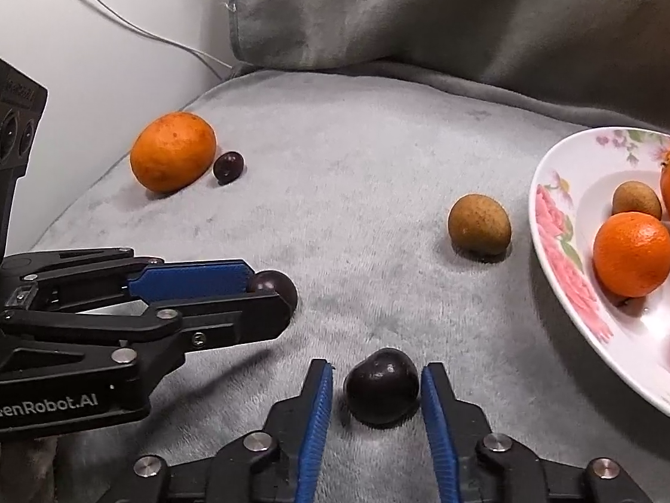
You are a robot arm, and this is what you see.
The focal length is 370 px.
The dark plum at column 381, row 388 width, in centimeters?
2.7 centimeters
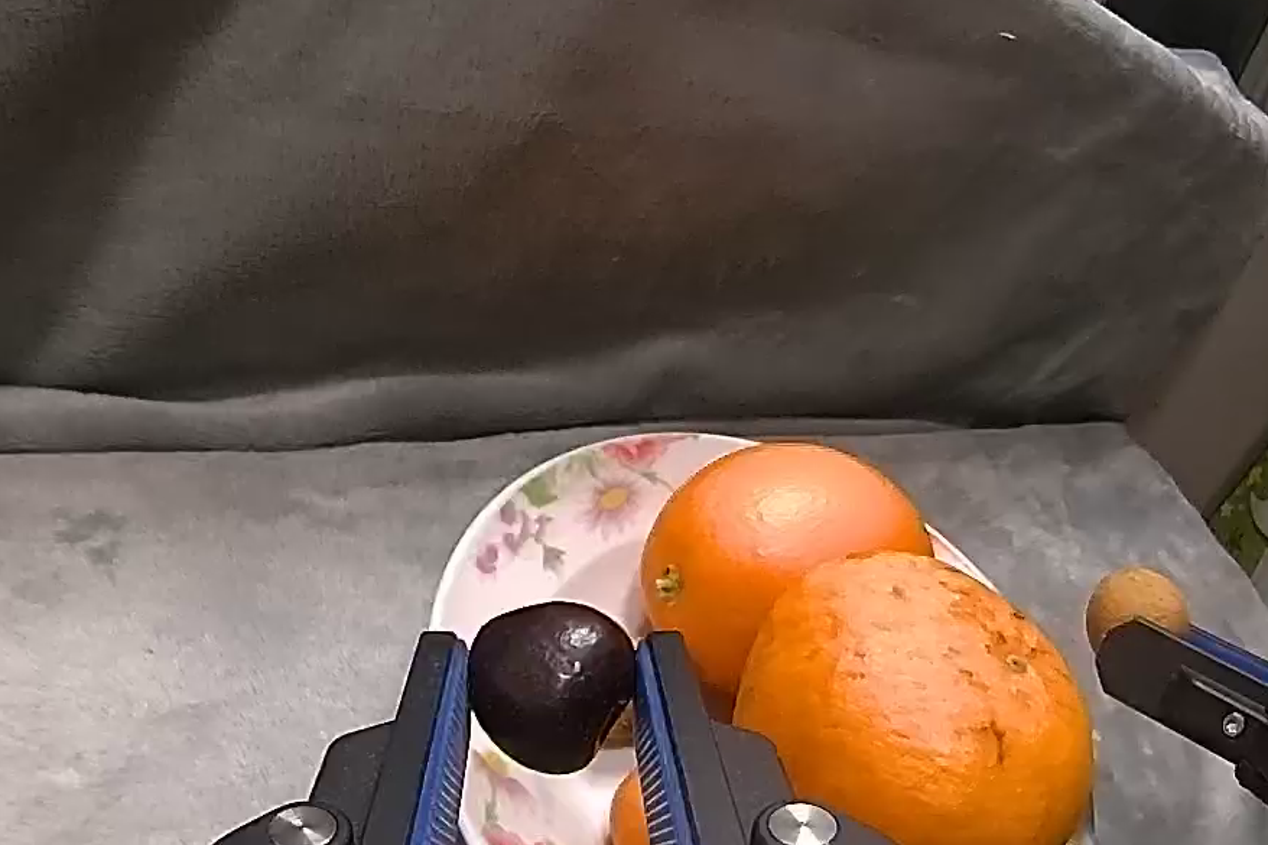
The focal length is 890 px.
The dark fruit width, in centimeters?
2.1 centimeters
